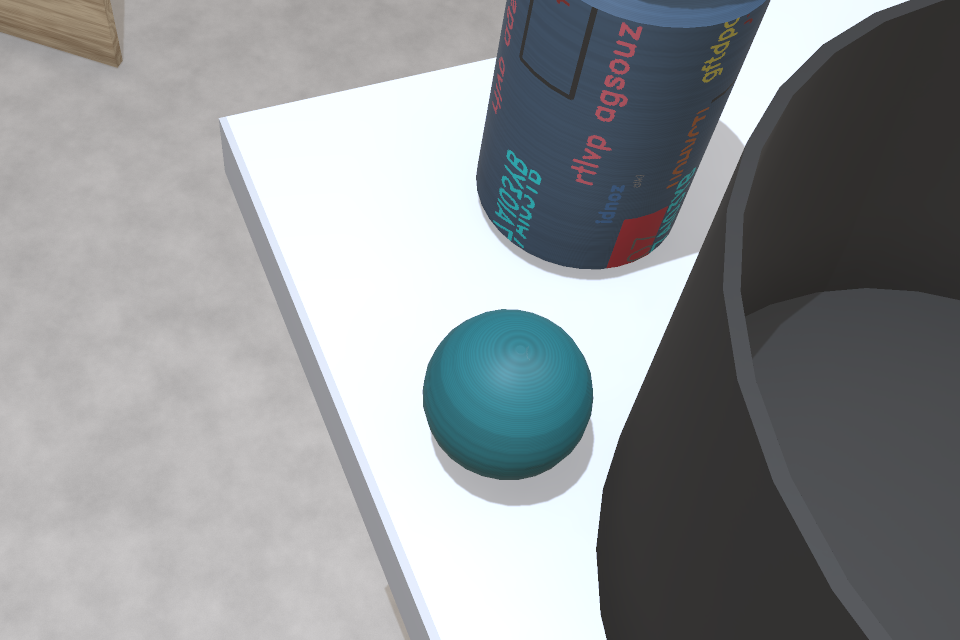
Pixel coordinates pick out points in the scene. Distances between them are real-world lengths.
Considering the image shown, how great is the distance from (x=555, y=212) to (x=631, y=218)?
2.1 cm

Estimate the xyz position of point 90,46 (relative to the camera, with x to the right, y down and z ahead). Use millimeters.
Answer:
(-475, -333, 1310)

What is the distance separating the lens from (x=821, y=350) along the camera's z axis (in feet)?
1.021

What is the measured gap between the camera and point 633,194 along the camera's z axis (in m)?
0.288

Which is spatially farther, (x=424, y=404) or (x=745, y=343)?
(x=424, y=404)

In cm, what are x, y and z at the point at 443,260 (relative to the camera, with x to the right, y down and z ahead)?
(-1.1, -1.8, 31.8)

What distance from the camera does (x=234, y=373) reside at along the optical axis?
1116 mm

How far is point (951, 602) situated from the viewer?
27.3cm

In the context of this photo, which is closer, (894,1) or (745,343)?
(745,343)

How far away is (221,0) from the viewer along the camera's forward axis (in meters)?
1.419

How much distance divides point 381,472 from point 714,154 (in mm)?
159

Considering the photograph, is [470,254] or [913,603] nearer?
[913,603]

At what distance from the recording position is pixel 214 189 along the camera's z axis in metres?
1.245

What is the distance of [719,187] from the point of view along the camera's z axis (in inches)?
13.67

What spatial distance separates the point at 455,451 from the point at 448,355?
23 millimetres

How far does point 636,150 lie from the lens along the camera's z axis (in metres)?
0.273
